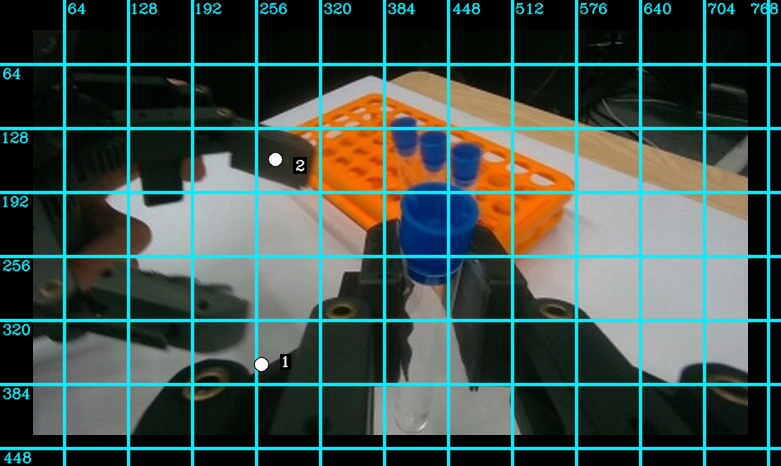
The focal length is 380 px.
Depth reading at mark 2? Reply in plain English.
I'd estimate 180 millimeters.
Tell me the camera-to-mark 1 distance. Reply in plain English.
Around 243 millimeters.
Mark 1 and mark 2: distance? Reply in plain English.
~139 millimeters
